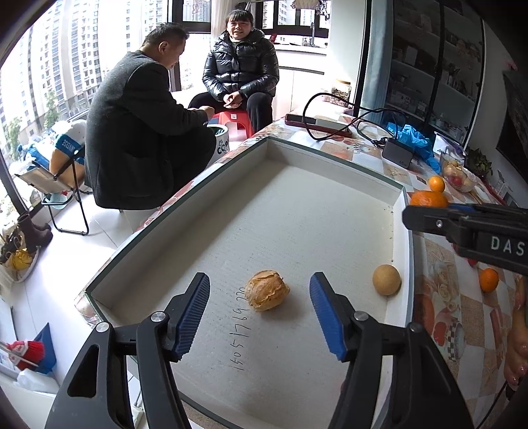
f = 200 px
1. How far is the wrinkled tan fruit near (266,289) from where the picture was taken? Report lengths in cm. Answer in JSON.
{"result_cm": 12.7}
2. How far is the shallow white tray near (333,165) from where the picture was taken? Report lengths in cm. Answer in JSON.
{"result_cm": 24.9}
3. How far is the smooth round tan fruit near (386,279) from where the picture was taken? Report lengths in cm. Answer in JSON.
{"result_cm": 13.5}
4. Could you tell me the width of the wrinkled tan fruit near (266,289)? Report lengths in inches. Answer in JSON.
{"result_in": 1.1}
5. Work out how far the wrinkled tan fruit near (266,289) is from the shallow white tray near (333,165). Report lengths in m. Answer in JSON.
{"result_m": 0.197}
